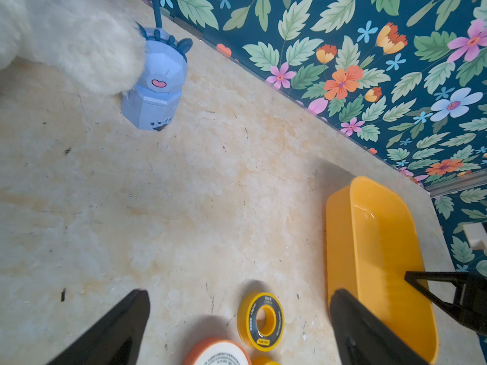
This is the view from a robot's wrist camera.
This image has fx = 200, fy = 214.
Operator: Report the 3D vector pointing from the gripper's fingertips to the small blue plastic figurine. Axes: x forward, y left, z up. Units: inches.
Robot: [4.7, 3.8, 5.2]
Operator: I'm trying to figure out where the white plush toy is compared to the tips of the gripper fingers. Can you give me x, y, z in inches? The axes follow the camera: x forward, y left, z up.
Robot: [1.5, 4.2, 5.5]
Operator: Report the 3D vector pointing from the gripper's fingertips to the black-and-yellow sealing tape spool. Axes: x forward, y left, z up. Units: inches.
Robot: [5.1, -0.8, -4.4]
